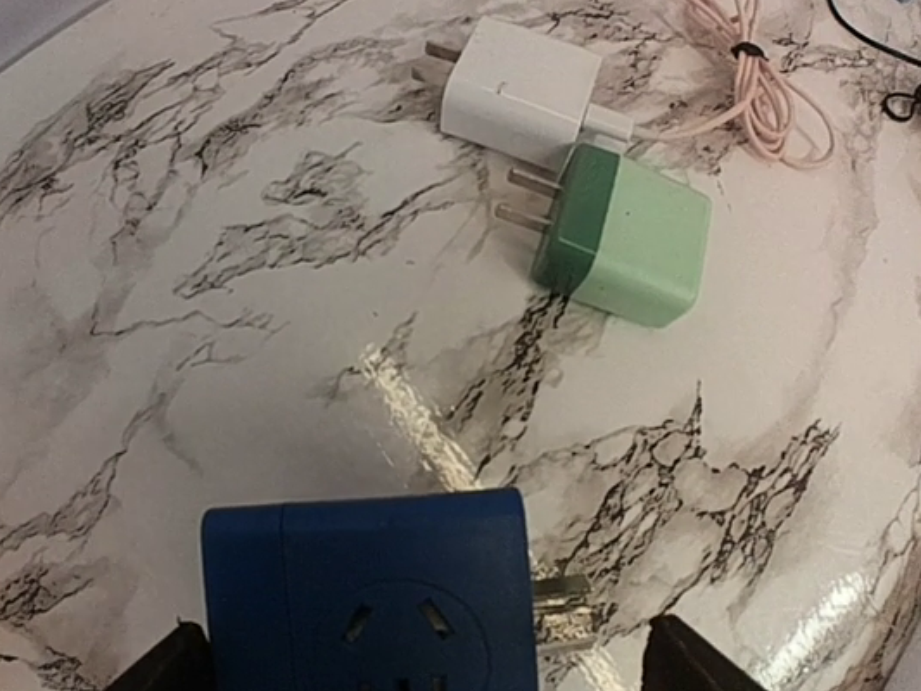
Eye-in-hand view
In the image, should the blue cube socket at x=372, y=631 move up or down to reach the green plug adapter?
up
To reach the green plug adapter, which way would the blue cube socket need to slide across the image, right or left?
right
Is the gripper's fingertip position short of the green plug adapter after moving 0.05 m forward? Reply YES or NO.
YES
For the blue cube socket to reach the green plug adapter, which depth direction relative to the camera is needed: farther or closer?
farther
